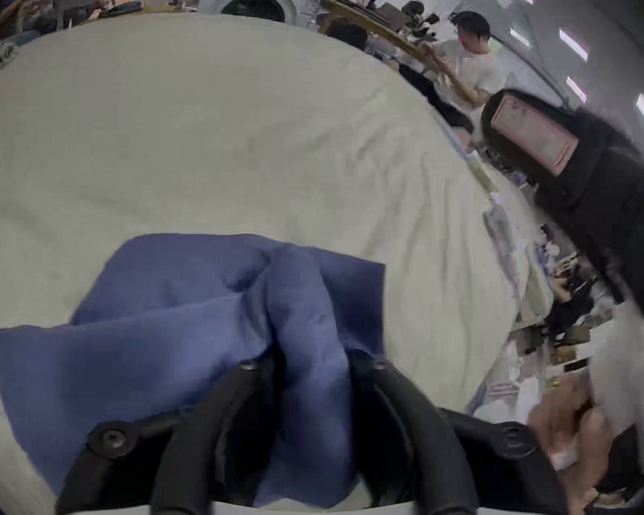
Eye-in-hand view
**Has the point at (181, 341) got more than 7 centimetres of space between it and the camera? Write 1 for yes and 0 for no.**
1

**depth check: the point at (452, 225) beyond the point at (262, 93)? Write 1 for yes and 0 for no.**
1

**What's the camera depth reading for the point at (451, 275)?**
27.0 centimetres.

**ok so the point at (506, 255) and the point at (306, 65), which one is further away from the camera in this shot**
It's the point at (506, 255).

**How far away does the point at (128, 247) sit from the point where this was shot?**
10.7 centimetres or so.

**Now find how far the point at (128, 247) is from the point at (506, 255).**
Around 65.3 centimetres, point to point.

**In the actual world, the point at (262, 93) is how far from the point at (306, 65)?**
The distance is about 19.7 centimetres.

